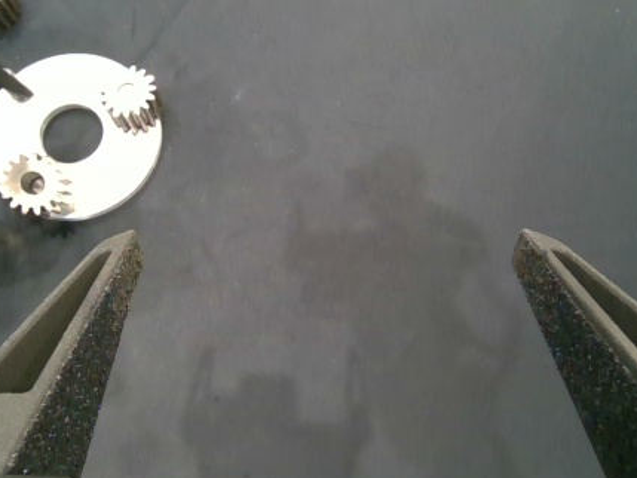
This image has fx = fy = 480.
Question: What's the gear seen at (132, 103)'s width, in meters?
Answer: 0.04 meters

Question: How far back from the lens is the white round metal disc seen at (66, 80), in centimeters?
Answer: 38 centimeters

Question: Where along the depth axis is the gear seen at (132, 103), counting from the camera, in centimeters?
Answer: 36 centimeters

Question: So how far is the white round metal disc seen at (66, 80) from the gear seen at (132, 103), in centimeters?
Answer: 7 centimeters

